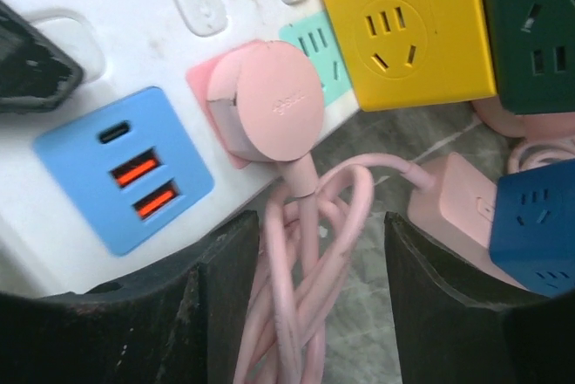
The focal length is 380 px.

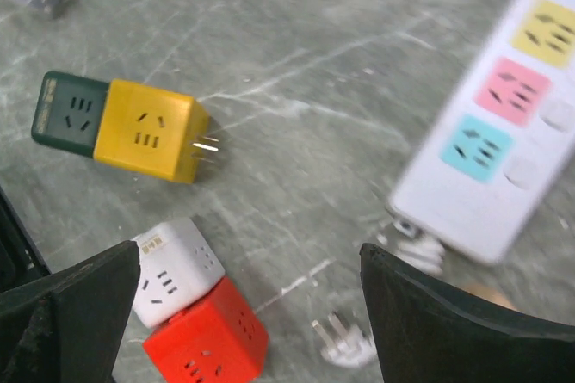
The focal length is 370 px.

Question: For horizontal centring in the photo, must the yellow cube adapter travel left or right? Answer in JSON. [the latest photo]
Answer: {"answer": "right"}

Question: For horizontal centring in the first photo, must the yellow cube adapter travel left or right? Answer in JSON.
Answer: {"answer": "left"}

